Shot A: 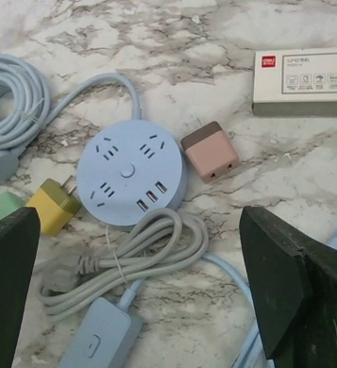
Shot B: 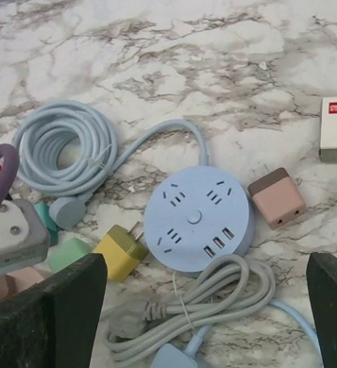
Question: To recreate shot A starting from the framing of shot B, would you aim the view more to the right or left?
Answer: right

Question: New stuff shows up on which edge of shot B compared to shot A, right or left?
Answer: left

